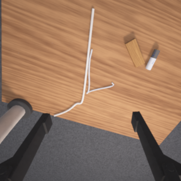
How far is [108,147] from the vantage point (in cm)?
183.0

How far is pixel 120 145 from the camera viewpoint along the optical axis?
5.909ft

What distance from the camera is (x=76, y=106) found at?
0.487 meters

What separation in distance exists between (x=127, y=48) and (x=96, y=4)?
15.0cm

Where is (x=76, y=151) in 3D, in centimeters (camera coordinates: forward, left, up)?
(190.7, 22.2, -96.2)

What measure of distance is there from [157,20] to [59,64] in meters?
0.332

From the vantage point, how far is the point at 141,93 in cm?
44.3

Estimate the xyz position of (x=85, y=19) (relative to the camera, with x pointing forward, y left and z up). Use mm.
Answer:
(347, 13, 206)

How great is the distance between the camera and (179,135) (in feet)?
5.383

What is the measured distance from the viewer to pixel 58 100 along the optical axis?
479 mm

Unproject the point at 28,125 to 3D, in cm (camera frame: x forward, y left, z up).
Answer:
(170.8, 86.1, -47.8)

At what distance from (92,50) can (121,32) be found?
105mm

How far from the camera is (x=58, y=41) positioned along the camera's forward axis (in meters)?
0.380

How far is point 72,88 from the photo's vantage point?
1.484 feet

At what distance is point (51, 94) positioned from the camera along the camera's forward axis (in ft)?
1.540

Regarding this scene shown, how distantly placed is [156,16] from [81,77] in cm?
29.3

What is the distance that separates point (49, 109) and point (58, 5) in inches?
14.36
